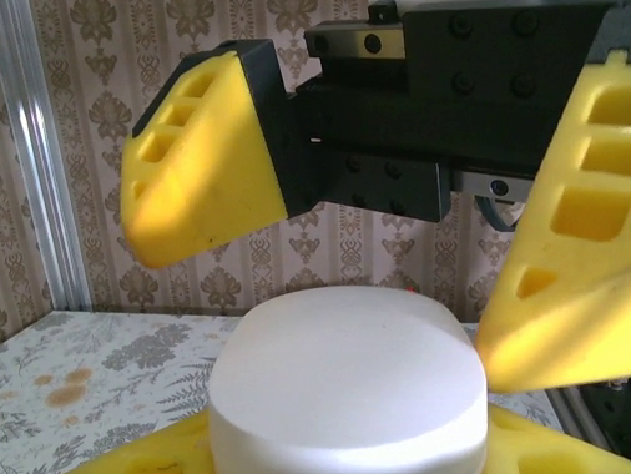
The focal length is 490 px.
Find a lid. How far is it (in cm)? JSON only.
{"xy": [348, 389], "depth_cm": 6.0}
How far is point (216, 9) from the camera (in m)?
0.650
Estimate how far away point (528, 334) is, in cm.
7.3
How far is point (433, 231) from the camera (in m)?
0.709
